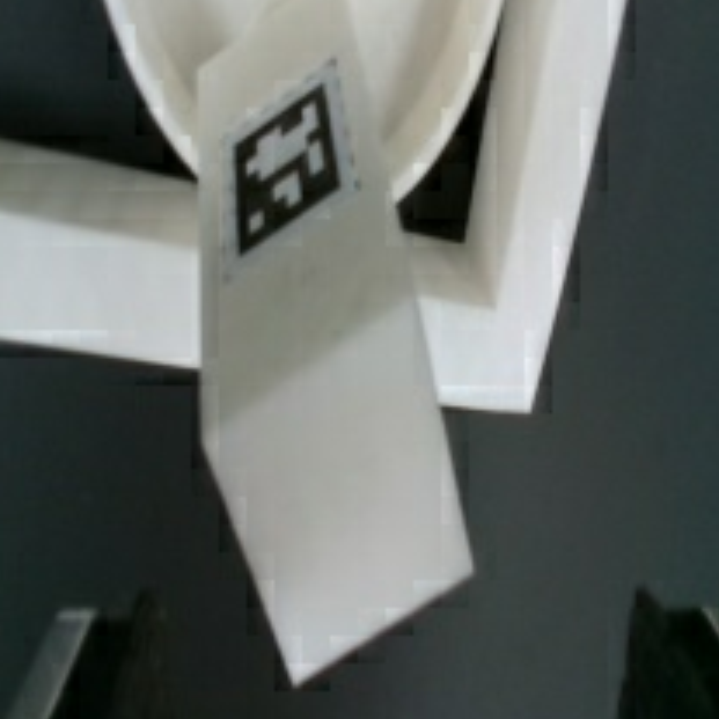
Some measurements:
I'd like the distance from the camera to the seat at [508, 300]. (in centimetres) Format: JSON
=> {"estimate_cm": 16.3}
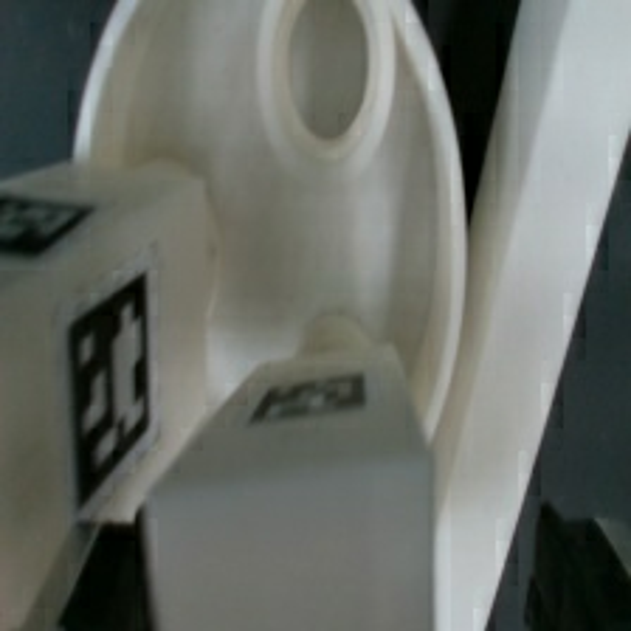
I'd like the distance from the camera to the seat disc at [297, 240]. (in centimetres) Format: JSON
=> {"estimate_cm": 13.5}
